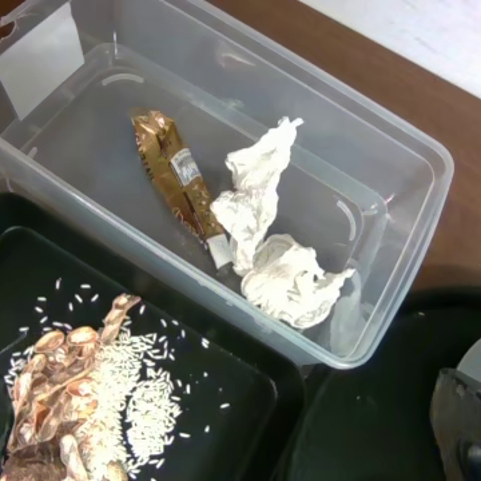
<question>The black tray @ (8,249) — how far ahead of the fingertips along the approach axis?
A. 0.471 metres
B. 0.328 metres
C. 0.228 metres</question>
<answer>C</answer>
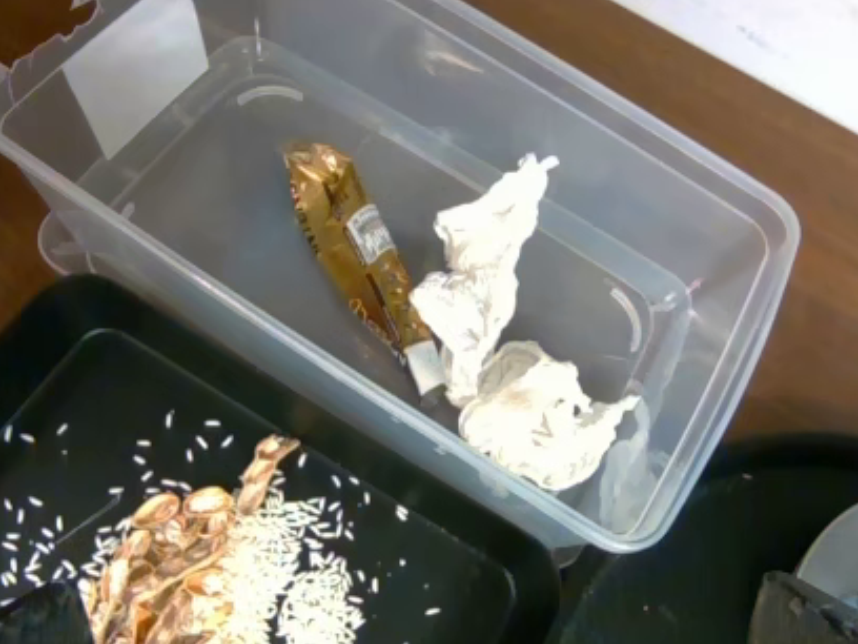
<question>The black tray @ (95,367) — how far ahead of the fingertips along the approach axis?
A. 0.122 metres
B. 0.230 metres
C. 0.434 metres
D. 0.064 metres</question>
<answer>B</answer>
